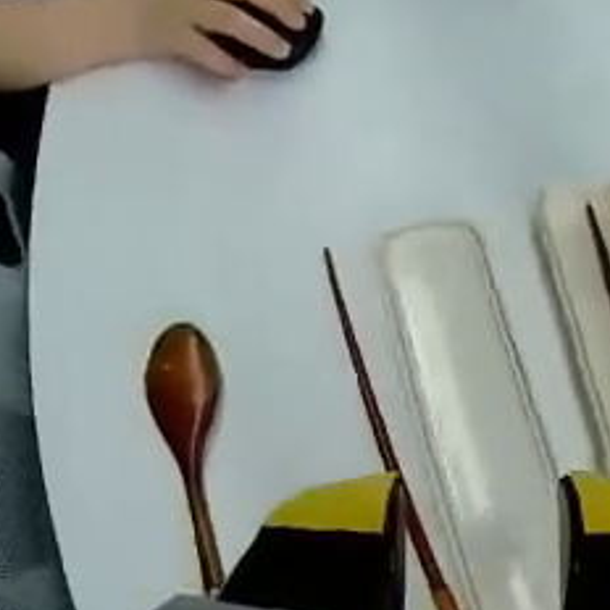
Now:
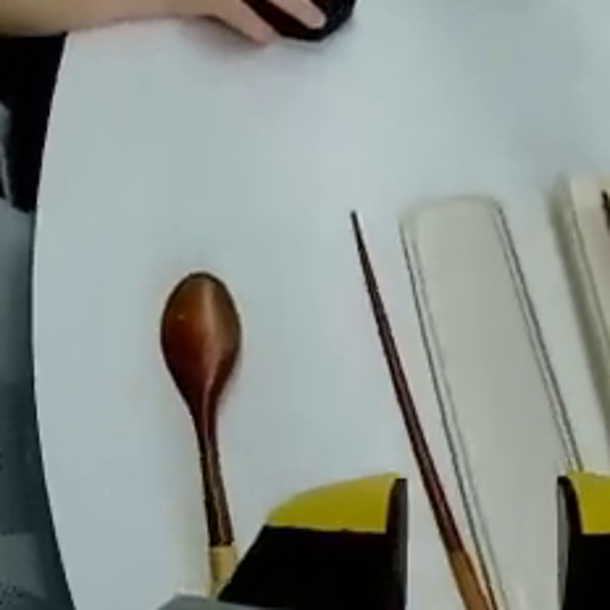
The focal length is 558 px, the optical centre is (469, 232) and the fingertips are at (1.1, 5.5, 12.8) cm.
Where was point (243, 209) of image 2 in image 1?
[219, 251]
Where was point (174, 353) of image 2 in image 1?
[159, 403]
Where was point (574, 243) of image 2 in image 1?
[556, 260]
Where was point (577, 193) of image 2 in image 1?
[558, 207]
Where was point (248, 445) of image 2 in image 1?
[234, 488]
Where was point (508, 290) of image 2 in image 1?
[486, 316]
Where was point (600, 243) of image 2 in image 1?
[585, 258]
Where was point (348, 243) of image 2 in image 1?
[321, 279]
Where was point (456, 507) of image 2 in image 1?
[437, 541]
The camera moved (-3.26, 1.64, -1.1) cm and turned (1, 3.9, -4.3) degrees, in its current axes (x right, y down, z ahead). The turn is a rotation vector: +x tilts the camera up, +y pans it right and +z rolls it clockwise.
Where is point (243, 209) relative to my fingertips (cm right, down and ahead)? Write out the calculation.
Match in image 1: (219, 251)
Lens distortion: too large to triangulate
Estimated depth ≈ 28.0 cm
Right of the camera ≈ -12.1 cm
Down from the camera ≈ -1.2 cm
From the fingertips = (right, down, depth) − fingertips = (-12.1, -1.2, 28.0) − (1.1, 5.5, 12.8) = (-13.2, -6.7, 15.2) cm
Between the fingers? no
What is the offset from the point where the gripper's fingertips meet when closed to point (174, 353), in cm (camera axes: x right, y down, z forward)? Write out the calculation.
Match in image 1: (159, 403)
Lens distortion: too large to triangulate
Estimated depth ≈ 22.4 cm
Right of the camera ≈ -13.4 cm
Down from the camera ≈ 5.5 cm
From the fingertips = (right, down, depth) − fingertips = (-13.4, 5.5, 22.4) − (1.1, 5.5, 12.8) = (-14.5, 0.0, 9.6) cm
Between the fingers? no
